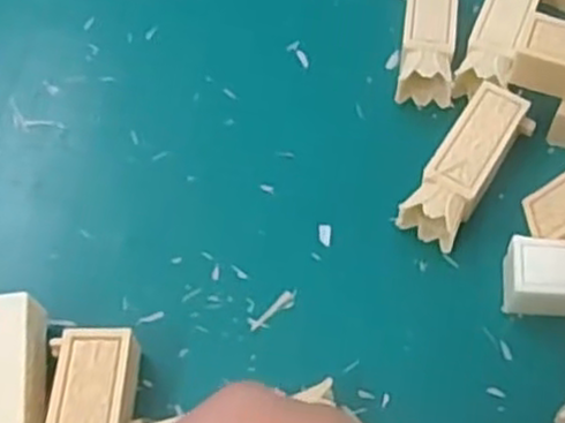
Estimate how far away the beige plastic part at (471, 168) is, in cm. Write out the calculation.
Edge pixels: (514, 93), (419, 237)
Real span ≈ 6.1 cm
Apparent span = √((514 - 419)² + (237 - 93)²) = 173 px
Focal length ≈ 840 px
Distance = focal length × real span / apparent span = 840 × 6.1 / 173 = 29.6 cm
